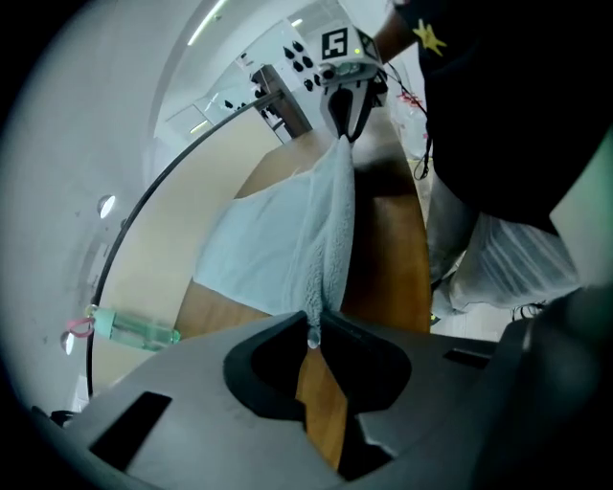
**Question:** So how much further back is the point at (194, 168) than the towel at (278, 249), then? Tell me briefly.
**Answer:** 16.7 cm farther.

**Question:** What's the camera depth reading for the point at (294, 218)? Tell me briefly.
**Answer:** Estimated at 26.5 cm.

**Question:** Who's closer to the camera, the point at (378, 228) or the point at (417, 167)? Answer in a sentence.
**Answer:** The point at (378, 228) is closer to the camera.

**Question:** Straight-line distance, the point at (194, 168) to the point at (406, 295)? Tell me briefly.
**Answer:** Straight line: 67.9 cm.

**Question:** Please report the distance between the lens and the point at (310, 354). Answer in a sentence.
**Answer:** The point at (310, 354) sits about 14.0 cm away.

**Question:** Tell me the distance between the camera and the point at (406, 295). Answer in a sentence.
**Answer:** That's 12.3 cm.

